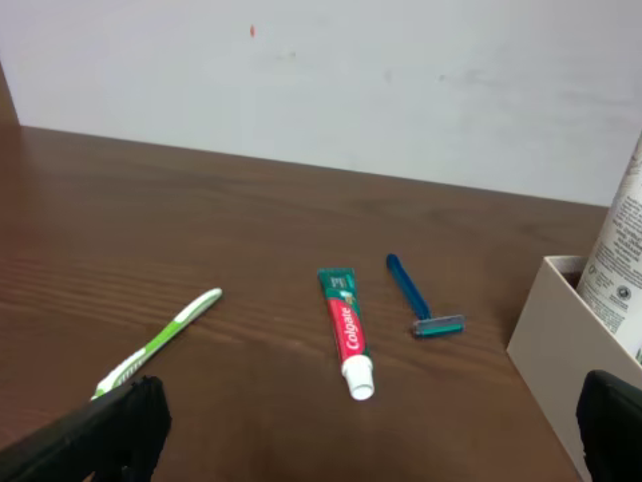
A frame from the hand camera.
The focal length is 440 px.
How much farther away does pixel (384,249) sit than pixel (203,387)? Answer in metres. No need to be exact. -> approximately 0.15 m
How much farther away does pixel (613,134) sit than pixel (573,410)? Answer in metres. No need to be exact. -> approximately 0.27 m
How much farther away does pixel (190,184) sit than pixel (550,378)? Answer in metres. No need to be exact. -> approximately 0.28 m
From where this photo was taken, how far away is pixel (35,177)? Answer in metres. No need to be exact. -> approximately 0.55 m
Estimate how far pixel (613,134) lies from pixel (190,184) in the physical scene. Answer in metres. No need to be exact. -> approximately 0.54 m
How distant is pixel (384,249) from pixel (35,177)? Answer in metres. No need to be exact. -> approximately 0.43 m
